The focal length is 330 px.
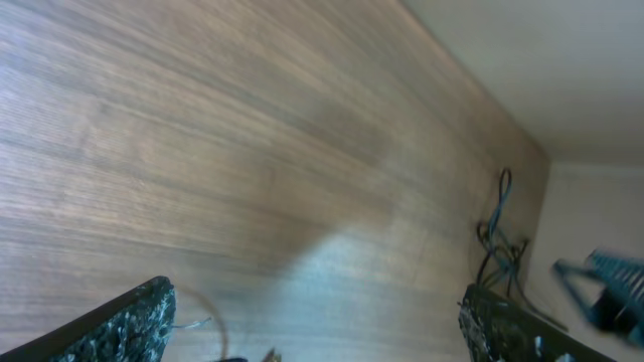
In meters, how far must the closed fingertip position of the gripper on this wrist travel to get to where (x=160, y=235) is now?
0.247

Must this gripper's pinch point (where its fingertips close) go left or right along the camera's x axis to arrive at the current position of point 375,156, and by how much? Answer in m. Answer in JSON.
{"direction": "right", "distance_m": 0.074}

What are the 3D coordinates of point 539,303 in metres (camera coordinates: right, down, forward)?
(0.524, 0.293, 0.781)

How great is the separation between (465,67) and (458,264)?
0.358 m

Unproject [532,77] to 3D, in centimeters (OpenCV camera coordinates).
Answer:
(35.0, -17.4, 54.0)

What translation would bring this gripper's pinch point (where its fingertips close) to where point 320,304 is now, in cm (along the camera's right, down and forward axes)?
(-0.3, 12.2, 31.9)

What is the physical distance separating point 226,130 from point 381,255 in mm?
286

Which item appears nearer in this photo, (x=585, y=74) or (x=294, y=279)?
(x=294, y=279)

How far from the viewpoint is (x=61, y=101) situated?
0.802ft

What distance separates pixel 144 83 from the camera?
0.277m

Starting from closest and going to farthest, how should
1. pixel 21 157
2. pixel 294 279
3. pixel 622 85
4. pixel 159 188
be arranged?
pixel 21 157 → pixel 159 188 → pixel 294 279 → pixel 622 85

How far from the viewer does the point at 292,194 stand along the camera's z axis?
1.231ft

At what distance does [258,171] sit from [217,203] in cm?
5.4

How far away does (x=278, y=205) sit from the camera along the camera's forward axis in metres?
0.365

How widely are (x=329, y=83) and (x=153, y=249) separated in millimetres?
262

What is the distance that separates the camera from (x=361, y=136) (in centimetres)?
43.3

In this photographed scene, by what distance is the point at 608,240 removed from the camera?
2.376ft

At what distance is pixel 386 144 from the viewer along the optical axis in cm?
46.4

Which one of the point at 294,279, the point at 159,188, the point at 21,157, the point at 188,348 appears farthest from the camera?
the point at 294,279

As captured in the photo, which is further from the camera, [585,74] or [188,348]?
[585,74]

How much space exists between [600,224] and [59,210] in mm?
977

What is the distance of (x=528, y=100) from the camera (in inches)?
23.99

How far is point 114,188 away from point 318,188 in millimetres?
211

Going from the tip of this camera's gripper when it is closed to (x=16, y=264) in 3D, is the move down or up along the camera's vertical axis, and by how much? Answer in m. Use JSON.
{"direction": "down", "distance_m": 0.027}

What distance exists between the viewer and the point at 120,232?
0.274 metres

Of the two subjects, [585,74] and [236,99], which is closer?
[236,99]

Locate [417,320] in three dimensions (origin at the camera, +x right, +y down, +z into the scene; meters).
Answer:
(0.157, 0.232, 0.544)
